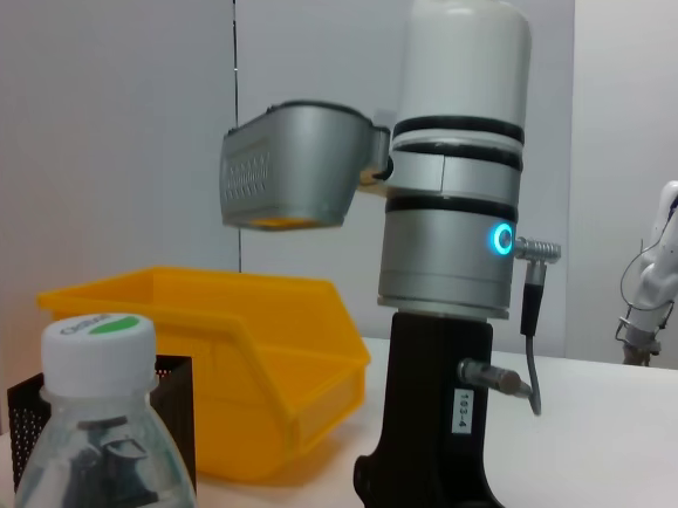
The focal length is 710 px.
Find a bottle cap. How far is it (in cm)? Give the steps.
Location: (96, 355)
Endpoints: (42, 355), (155, 355)
Size in pixels = 155 - 42 = 113 px
Real size ~ 3.2 cm
Distance from the camera = focal length * real size / size in pixels = 710 * 3.2 / 113 = 20.1 cm
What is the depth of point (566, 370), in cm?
72.8
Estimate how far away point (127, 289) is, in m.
0.615
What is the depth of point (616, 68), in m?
2.331
